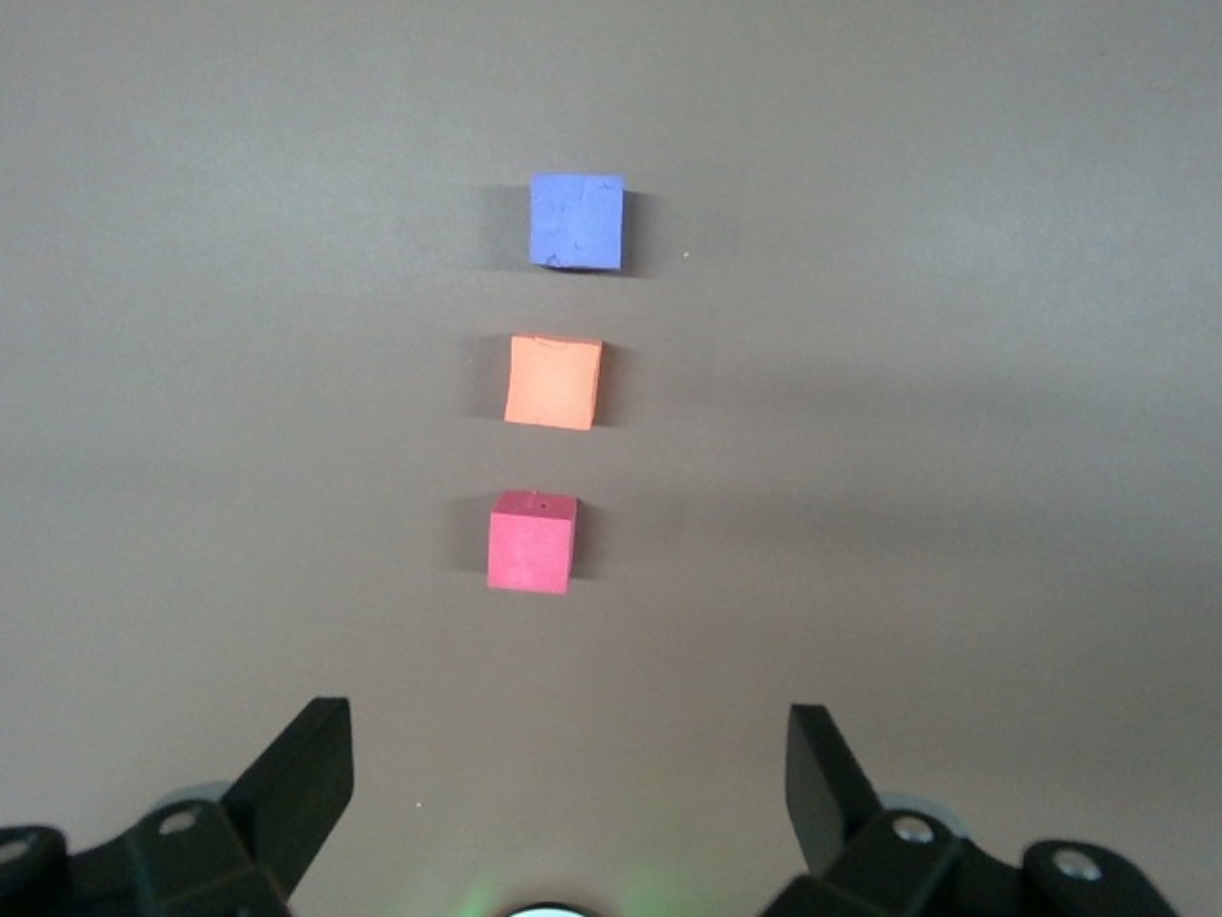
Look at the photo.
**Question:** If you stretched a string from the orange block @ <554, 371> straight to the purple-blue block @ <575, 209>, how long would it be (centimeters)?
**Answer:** 10.9 centimeters

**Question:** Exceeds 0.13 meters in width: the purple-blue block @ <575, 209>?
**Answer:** No

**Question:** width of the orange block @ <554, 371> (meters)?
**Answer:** 0.060 meters

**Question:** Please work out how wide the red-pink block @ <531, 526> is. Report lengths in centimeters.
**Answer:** 6.2 centimeters

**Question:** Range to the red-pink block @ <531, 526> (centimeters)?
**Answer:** 54.5 centimeters

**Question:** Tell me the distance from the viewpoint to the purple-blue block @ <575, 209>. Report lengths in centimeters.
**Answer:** 49.2 centimeters

